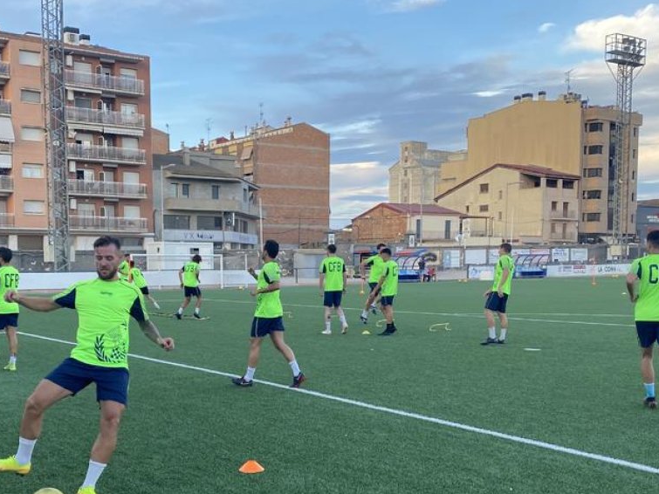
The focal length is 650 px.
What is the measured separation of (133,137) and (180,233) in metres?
9.20

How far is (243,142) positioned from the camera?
245 feet

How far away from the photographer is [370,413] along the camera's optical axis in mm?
7584

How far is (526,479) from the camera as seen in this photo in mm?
5468

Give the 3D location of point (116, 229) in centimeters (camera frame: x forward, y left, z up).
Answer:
(5018, 1689, 142)

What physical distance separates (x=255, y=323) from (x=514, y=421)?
11.8 feet

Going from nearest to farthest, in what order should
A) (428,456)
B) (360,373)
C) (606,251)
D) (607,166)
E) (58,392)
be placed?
(58,392)
(428,456)
(360,373)
(606,251)
(607,166)

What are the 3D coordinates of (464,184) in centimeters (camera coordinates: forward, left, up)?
(7894, -1585, 741)

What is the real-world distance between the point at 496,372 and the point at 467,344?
10.5ft

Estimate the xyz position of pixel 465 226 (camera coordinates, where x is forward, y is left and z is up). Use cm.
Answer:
(7401, -1494, 229)

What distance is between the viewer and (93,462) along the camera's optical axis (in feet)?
15.6

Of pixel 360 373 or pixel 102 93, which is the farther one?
pixel 102 93

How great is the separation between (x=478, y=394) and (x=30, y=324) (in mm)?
12910

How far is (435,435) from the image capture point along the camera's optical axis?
21.9ft

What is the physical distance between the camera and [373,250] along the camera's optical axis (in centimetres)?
6269

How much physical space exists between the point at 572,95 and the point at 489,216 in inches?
743

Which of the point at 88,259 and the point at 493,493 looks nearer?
the point at 493,493

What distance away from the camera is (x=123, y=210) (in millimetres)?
51374

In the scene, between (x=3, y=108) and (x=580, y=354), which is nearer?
(x=580, y=354)

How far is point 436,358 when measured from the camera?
1166cm

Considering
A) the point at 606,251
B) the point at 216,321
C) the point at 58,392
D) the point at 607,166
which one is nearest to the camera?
the point at 58,392

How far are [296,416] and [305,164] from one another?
227ft

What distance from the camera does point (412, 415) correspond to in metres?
7.48
